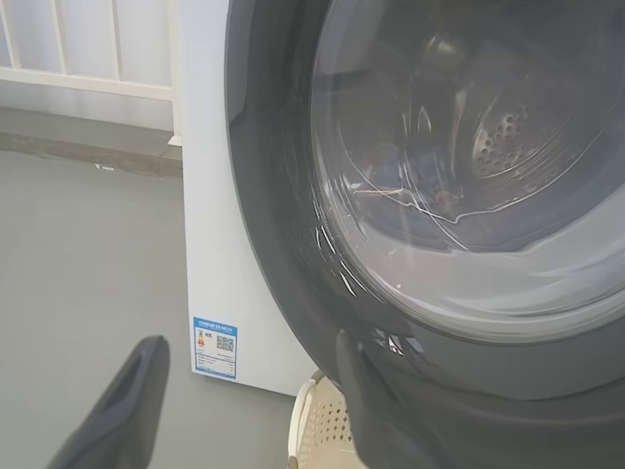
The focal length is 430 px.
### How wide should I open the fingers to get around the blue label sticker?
71 mm

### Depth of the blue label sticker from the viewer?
668 mm

